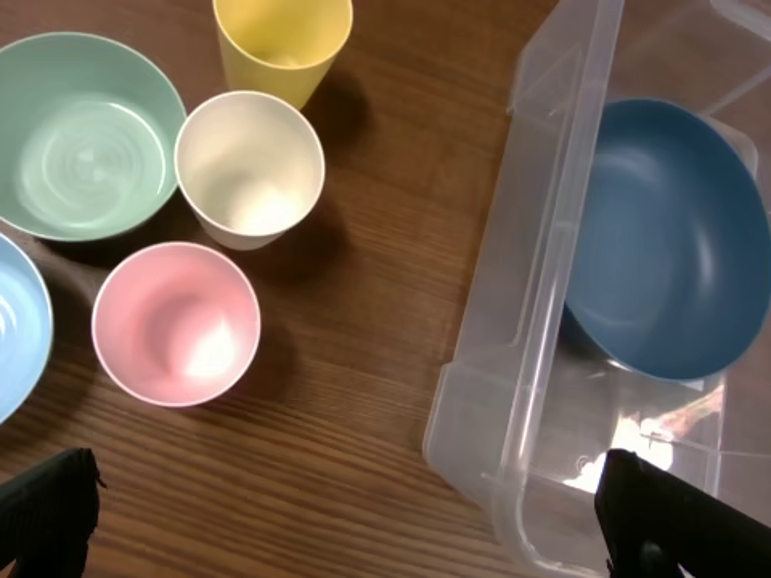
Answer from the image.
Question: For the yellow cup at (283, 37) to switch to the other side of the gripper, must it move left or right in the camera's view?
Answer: right

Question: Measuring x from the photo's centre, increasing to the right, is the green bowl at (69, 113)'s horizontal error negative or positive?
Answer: negative

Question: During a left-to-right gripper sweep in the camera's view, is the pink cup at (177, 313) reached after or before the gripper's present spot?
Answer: before

